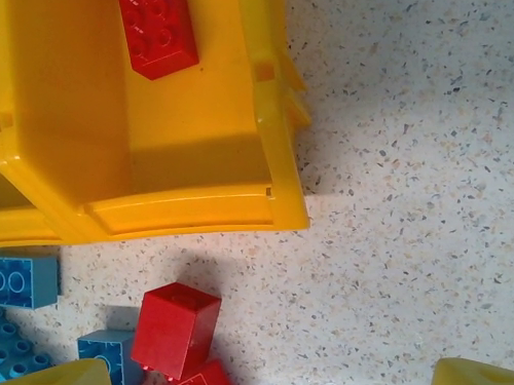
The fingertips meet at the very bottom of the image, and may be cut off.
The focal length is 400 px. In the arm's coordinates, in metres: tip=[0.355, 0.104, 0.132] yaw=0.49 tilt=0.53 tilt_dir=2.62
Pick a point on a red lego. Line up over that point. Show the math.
Red lego: at (155, 25)
Going straight down, the gripper lands at: (338, 290)
Offset right in the picture ~ -0.090 m
Offset up in the picture ~ 0.140 m
Picture right, in the arm's axes = (cos(yaw), sin(yaw)) = (cos(0.49), sin(0.49)) = (0.882, 0.471)
Picture up, in the arm's axes = (-sin(yaw), cos(yaw)) = (-0.471, 0.882)
Move = offset right * picture right + offset up * picture up = -0.090 * (0.882, 0.471) + 0.140 * (-0.471, 0.882) = (-0.145, 0.081) m
Target = tip + move = (0.355, 0.104) + (-0.145, 0.081) = (0.210, 0.185) m
Length of the move = sqrt((-0.145)**2 + 0.081**2) = 0.166 m
Already lined up (within 0.02 m)? 0.166 >= 0.02, so no
